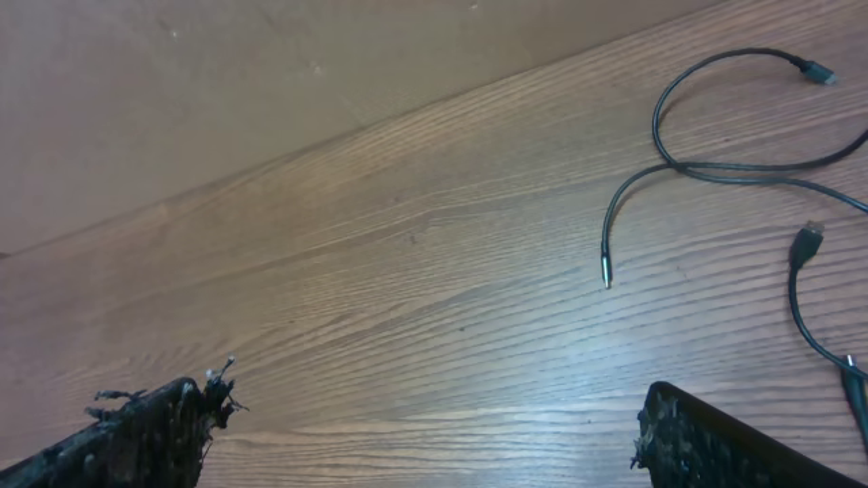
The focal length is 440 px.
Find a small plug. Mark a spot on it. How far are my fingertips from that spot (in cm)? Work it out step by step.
Where the fingertips would meet: at (429, 403), depth ≈ 9.5 cm
Small plug: at (818, 73), depth ≈ 40.2 cm
Forward = object depth − fingertip depth = 40.2 − 9.5 = 30.7 cm
Right of the fingertips ≈ 35.8 cm
Down from the fingertips ≈ -19.0 cm
Straight-line distance = √(forward² + right² + down²) = √(30.7² + 35.8² + (-19.0)²) = 50.8 cm
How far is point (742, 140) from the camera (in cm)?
41.5
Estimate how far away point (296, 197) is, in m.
0.62
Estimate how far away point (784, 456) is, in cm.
6.3
